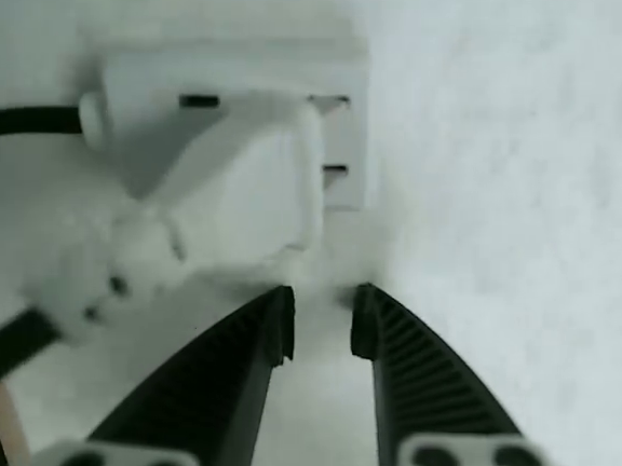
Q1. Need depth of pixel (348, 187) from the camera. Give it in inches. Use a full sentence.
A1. The distance between the camera and pixel (348, 187) comes out to 4.6 inches.

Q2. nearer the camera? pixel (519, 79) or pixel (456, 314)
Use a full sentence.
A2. Of pixel (519, 79) and pixel (456, 314), the camera is closer to pixel (519, 79).

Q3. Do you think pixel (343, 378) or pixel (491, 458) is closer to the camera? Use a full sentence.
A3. Of pixel (343, 378) and pixel (491, 458), the lower depth value goes to pixel (491, 458).

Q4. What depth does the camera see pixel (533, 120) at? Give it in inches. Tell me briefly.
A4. The distance from the camera to pixel (533, 120) is 4.5 inches.

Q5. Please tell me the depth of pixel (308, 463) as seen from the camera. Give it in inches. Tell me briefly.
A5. Pixel (308, 463) is at a depth of 6.4 inches.

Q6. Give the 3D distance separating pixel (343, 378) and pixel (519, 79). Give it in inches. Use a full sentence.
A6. Measured in 3D, the distance from pixel (343, 378) to pixel (519, 79) is 3.8 inches.

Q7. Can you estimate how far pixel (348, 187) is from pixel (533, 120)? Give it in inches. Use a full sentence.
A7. The real-world distance between pixel (533, 120) and pixel (348, 187) is approximately 1.8 inches.

